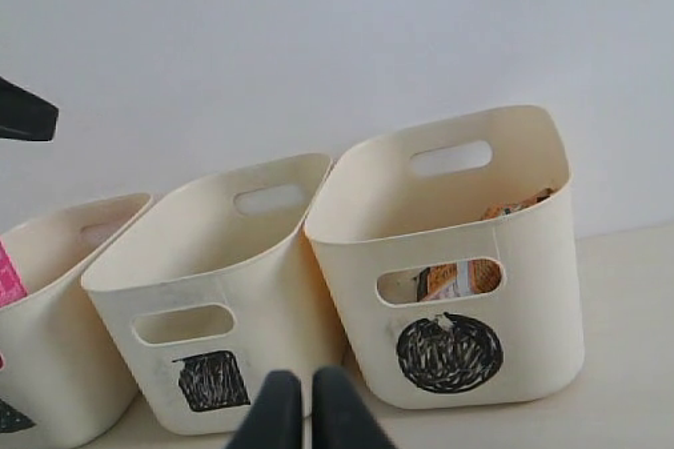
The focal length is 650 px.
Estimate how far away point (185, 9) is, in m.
0.608
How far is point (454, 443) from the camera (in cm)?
43.2
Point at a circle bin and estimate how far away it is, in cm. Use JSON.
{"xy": [384, 220], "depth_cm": 63.2}
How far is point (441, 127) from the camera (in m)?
0.600
